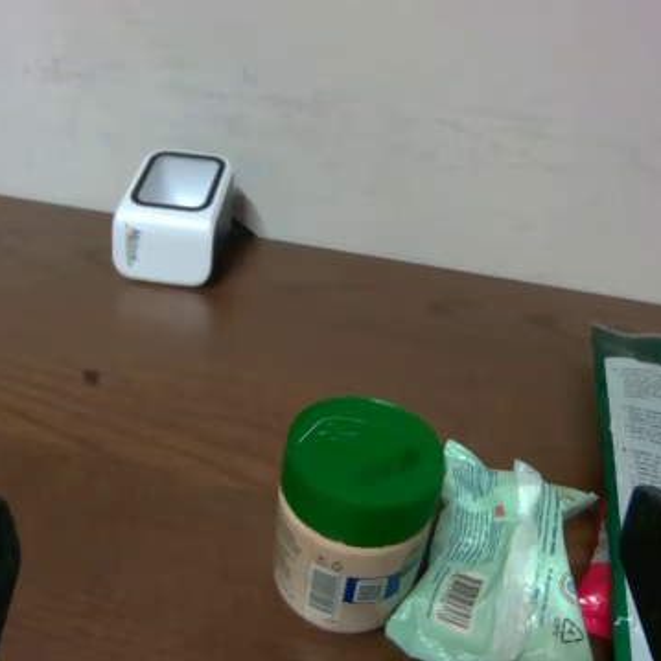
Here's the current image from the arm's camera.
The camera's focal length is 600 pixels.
Q: Wiping the photo from its left edge toward its right edge, which gets reached sooner, the crinkled pale-green packet at (x=490, y=606) or the green lid?
A: the green lid
Q: After rotating the frame by 180°, which direction from the green lid, right or left, would you look to find the crinkled pale-green packet at (x=490, y=606)?
A: left
